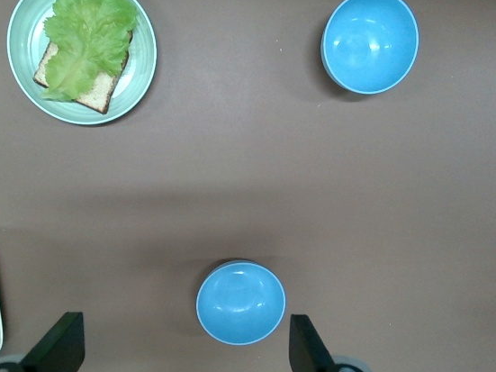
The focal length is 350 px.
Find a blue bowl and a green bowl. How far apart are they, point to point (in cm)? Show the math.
Blue bowl: at (368, 49), depth ~ 51.7 cm
Green bowl: at (29, 41), depth ~ 47.9 cm
Gap across the image ~ 48.7 cm
Depth gap = 51.7 - 47.9 = 3.8 cm
Straight-line distance = sqrt(gap across the image**2 + depth gap**2) = sqrt(48.7**2 + 3.8**2) = 48.8 cm
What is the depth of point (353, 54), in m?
0.518
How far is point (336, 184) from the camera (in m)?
0.552
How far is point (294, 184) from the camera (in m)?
0.548
